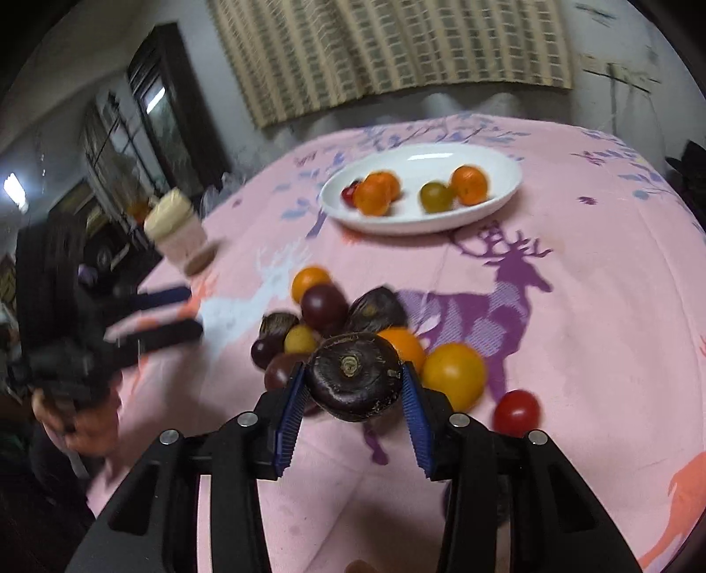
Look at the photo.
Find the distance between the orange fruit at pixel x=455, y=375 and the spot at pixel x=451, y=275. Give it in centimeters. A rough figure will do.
about 11 cm
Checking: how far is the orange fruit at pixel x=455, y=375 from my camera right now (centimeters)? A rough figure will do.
about 13 cm
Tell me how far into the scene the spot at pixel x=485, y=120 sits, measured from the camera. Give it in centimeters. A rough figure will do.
about 47 cm
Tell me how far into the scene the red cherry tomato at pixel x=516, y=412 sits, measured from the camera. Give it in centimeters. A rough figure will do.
about 10 cm
